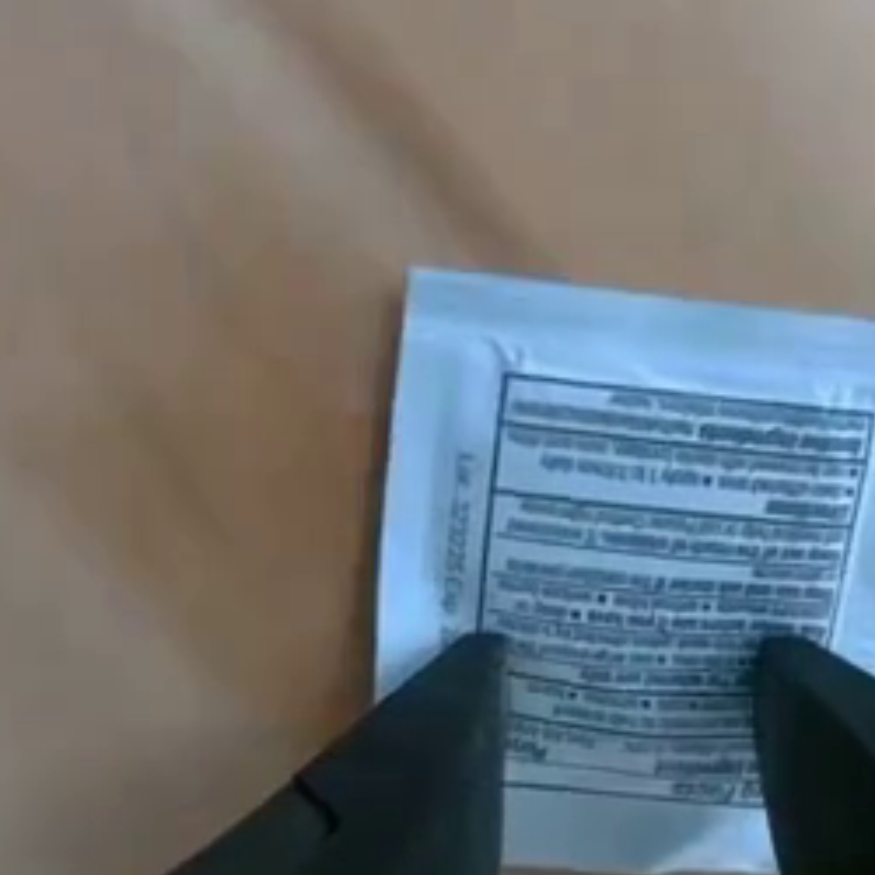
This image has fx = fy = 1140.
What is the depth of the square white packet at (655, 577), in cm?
11.3
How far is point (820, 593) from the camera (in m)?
0.108
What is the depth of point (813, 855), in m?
0.089
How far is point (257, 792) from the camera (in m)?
0.107
